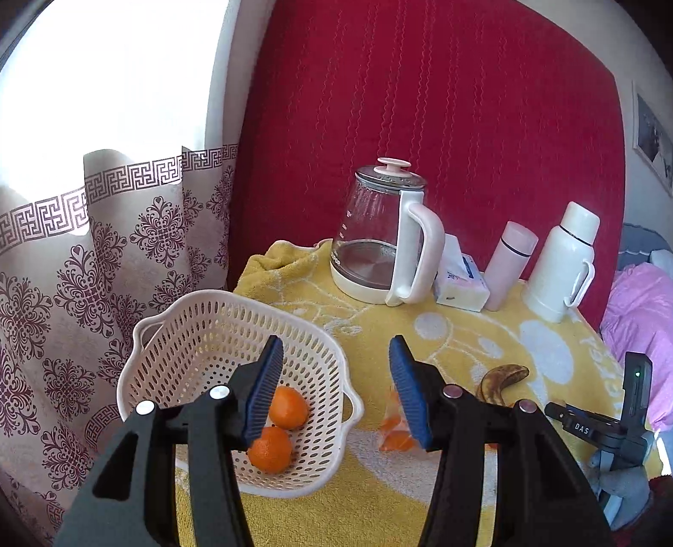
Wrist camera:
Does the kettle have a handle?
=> Yes, it does.
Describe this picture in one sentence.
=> Dark gripper fingers with blue tips reach over a table with a yellow patterned cloth, which holds a white basket of orange fruit, a glass kettle, two bottles, a tissue pack and a browned banana.
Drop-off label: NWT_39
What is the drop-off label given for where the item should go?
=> The drop-off label is NWT_39.
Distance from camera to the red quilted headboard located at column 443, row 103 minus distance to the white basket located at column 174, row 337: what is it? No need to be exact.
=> 49 cm farther.
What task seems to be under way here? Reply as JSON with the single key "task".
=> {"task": "sorting fruit on a table, probably by putting it into the white basket"}
